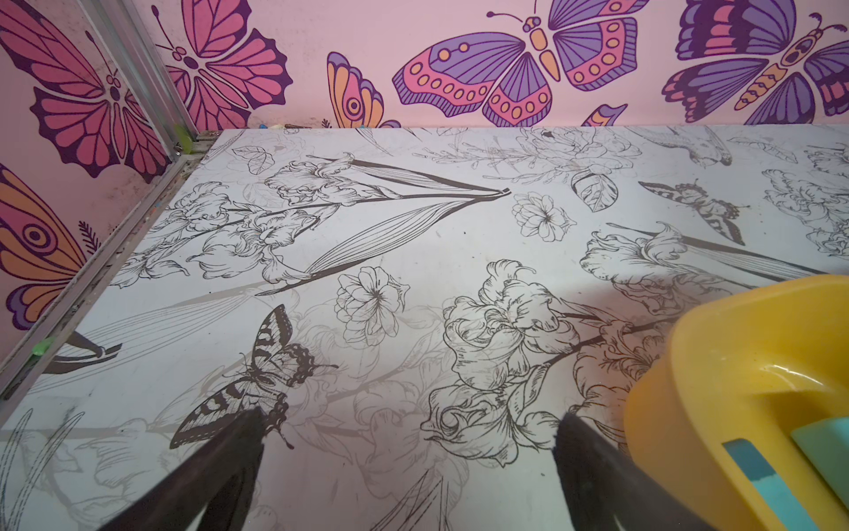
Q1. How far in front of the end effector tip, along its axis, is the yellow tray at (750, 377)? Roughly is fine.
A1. Approximately 0.07 m.

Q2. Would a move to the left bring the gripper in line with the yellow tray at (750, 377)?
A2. No.

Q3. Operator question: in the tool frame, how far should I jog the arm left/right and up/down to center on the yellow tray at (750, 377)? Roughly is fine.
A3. Right by 0.20 m and down by 0.05 m.

